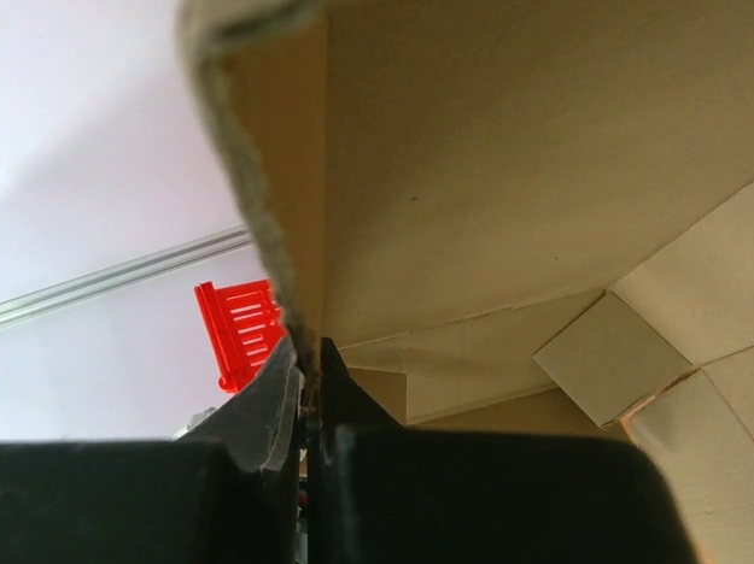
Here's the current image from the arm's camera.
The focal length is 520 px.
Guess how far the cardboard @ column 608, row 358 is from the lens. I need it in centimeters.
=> 29.5 cm.
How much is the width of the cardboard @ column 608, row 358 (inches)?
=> 2.5 in.
